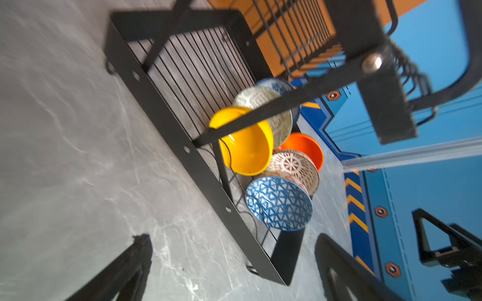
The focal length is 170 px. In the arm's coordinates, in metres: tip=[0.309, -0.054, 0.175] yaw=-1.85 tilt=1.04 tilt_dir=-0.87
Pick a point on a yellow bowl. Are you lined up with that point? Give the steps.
Yellow bowl: at (244, 146)
Spot straight below the gripper: (139, 226)
Error right in the picture ≈ 0.133 m
Error up in the picture ≈ 0.116 m
Picture right, in the arm's axes = (cos(yaw), sin(yaw)) = (cos(-1.85), sin(-1.85)) = (-0.276, -0.961)
Picture up, in the arm's axes = (-sin(yaw), cos(yaw)) = (0.961, -0.276)
Move = error right × picture right + error up × picture up = 0.133 × (-0.276, -0.961) + 0.116 × (0.961, -0.276) = (0.075, -0.160) m
New position = tip + move = (0.309, -0.054) + (0.075, -0.160) = (0.384, -0.214) m
Length of the move = √(0.075² + (-0.160)²) = 0.177 m
Lined up (within 0.02 m)? 0.177 ≥ 0.02, so no
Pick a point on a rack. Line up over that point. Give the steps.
Rack: at (166, 125)
Spot straight below the gripper: (139, 226)
Error right in the picture ≈ 0.001 m
Error up in the picture ≈ 0.115 m
Picture right, in the arm's axes = (cos(yaw), sin(yaw)) = (cos(-1.85), sin(-1.85)) = (-0.276, -0.961)
Picture up, in the arm's axes = (-sin(yaw), cos(yaw)) = (0.961, -0.276)
Move = error right × picture right + error up × picture up = 0.001 × (-0.276, -0.961) + 0.115 × (0.961, -0.276) = (0.110, -0.033) m
New position = tip + move = (0.309, -0.054) + (0.110, -0.033) = (0.419, -0.087) m
Length of the move = √(0.110² + (-0.033)²) = 0.115 m
Lined up to begin with (within 0.02 m)? 0.115 ≥ 0.02, so no
